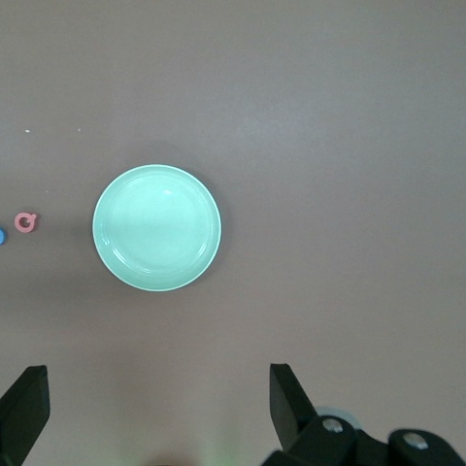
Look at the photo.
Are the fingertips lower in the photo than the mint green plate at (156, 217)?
yes
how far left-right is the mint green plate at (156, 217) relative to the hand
left by 2.8 cm
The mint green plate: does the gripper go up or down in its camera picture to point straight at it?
up
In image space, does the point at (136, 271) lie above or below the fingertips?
above
